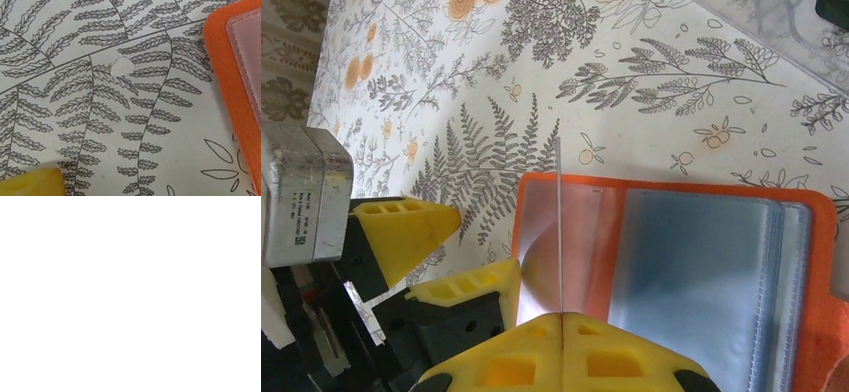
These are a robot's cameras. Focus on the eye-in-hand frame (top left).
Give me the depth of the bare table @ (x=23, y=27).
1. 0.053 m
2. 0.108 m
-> 2.
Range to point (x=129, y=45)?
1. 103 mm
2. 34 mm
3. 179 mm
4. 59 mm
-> 1.
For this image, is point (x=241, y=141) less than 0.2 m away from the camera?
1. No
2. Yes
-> 2.
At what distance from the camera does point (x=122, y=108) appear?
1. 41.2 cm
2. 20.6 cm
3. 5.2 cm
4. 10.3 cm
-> 4.
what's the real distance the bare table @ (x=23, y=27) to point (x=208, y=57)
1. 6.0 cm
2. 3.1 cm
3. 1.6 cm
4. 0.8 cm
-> 1.
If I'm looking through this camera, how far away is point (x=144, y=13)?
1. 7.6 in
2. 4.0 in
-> 2.
